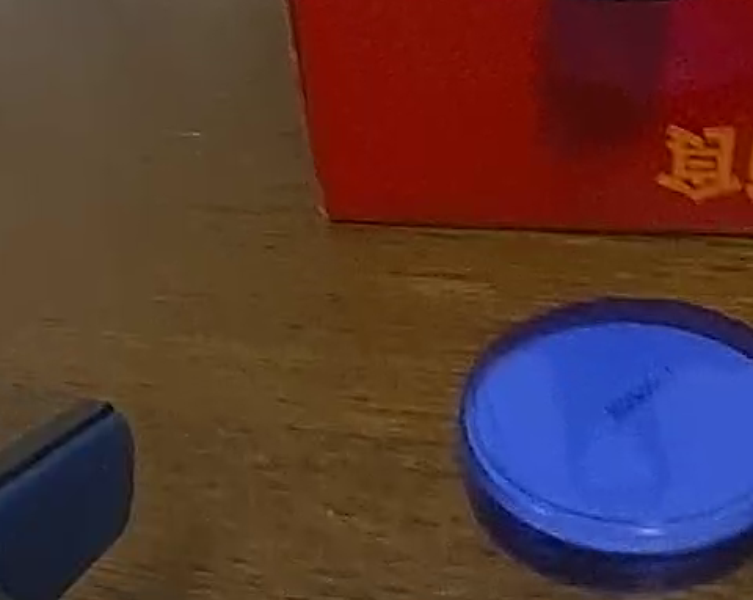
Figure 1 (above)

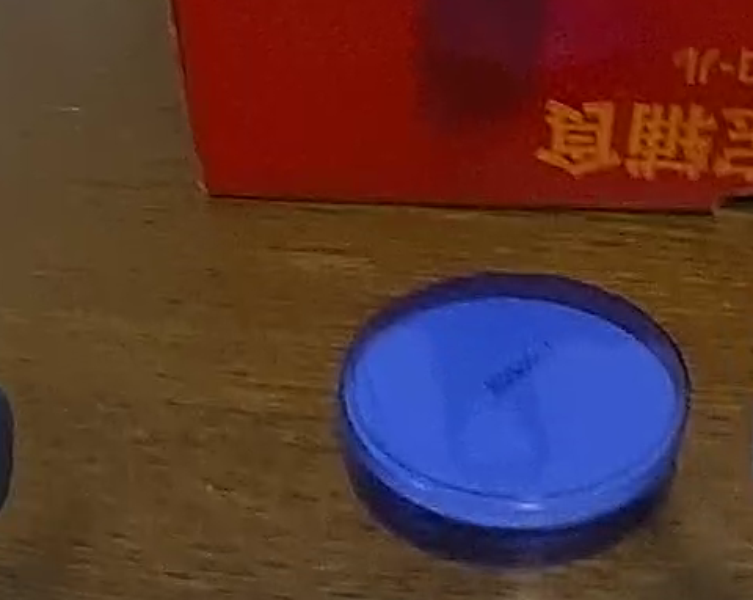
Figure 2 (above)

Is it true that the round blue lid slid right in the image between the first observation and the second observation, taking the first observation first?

no

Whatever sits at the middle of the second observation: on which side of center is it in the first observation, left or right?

right

